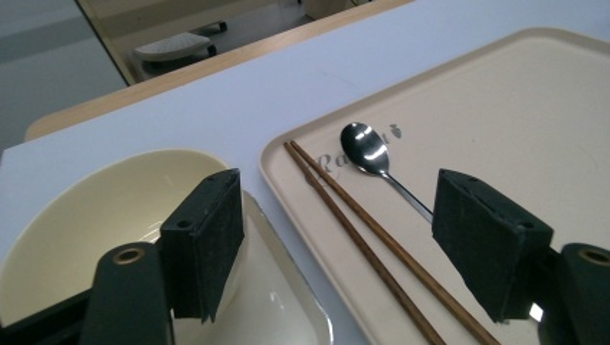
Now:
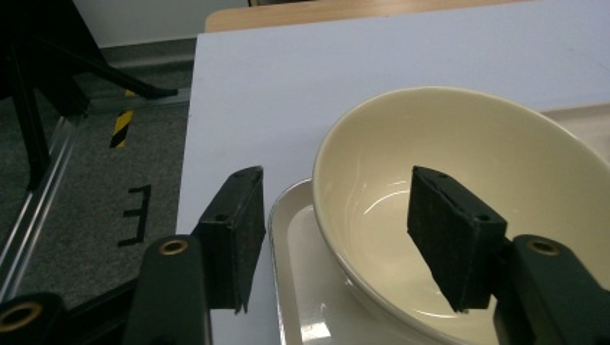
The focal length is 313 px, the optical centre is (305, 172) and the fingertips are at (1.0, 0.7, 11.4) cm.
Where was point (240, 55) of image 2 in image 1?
[47, 158]
